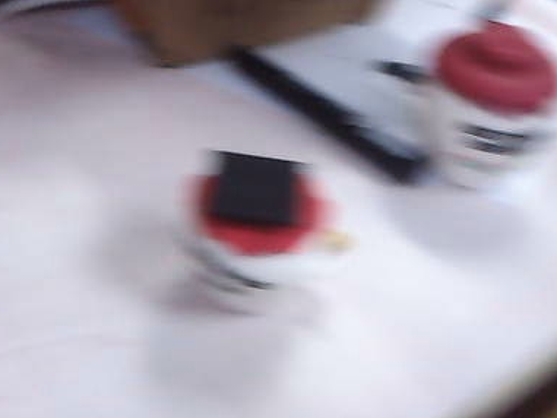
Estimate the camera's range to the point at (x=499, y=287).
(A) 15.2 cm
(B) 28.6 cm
B
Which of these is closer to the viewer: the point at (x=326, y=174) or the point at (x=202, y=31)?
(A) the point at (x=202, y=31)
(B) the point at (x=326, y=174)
B
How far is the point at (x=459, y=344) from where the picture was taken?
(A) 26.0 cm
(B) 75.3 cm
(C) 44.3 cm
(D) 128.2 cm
A
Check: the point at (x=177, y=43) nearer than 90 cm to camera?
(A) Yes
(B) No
A
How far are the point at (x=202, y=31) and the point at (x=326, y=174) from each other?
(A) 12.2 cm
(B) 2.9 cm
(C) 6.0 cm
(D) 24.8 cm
A
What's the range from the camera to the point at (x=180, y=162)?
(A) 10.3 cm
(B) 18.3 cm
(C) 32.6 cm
C
